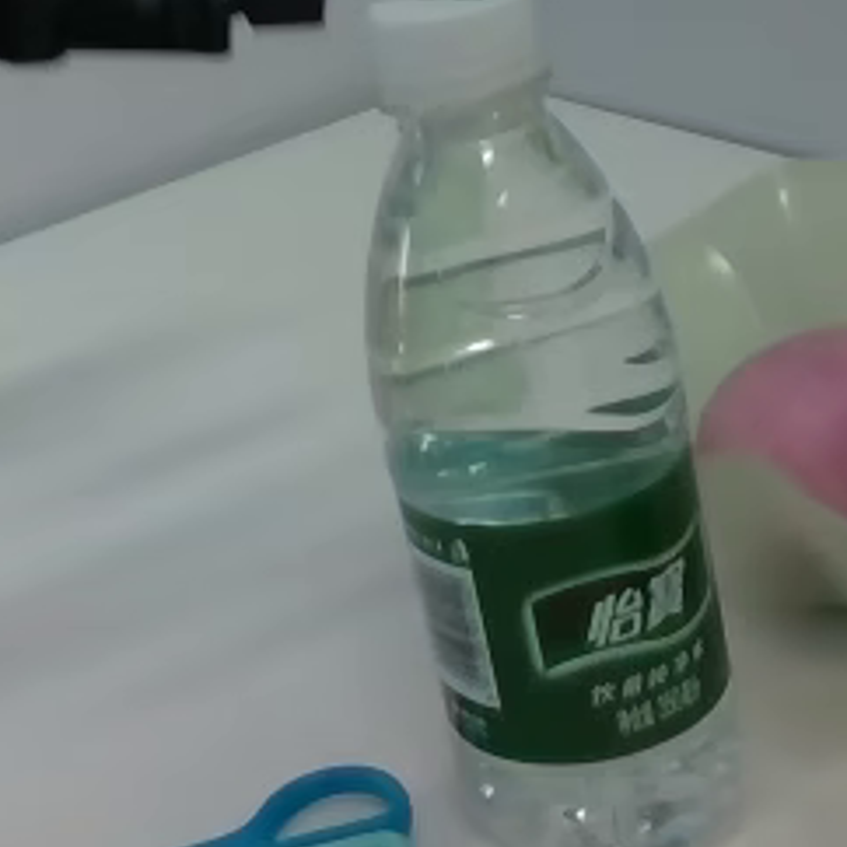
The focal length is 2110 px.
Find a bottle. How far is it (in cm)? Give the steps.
Location: (551, 498)
Endpoints: (387, 456), (682, 397)
Size in the image = √((682 − 387)² + (456 − 397)²) = 301 px
Real size ≈ 5.7 cm
Distance = focal length × real size ÷ size in the image = 2110 × 5.7 ÷ 301 = 40.0 cm
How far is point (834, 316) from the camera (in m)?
0.58
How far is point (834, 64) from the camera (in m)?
0.74
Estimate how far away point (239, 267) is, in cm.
81.2
